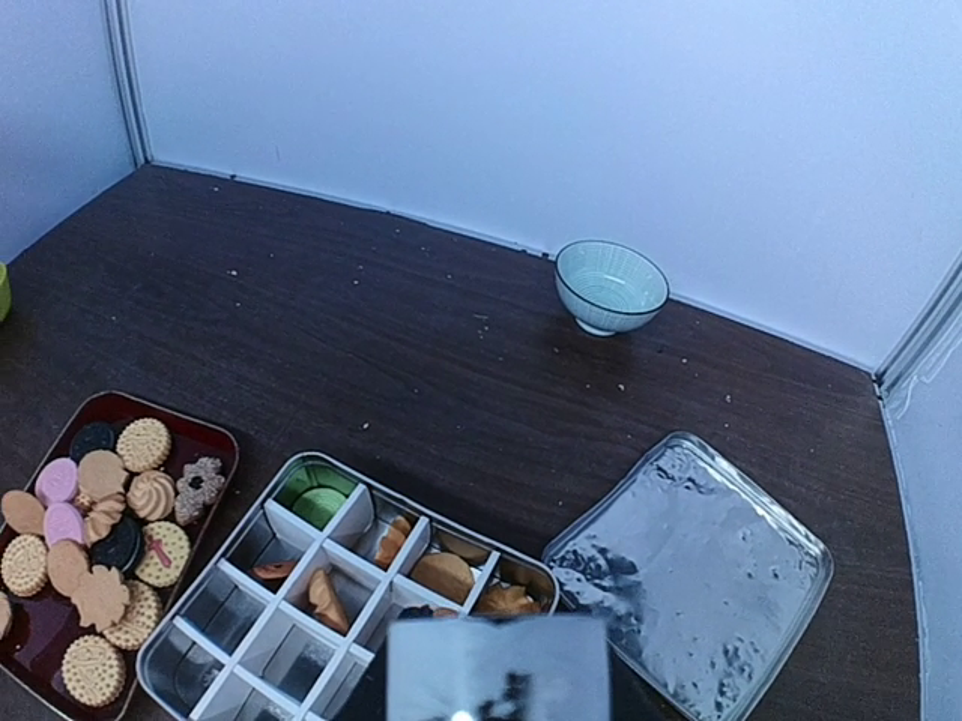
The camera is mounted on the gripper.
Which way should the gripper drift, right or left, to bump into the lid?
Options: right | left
right
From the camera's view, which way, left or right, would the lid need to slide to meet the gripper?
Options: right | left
left
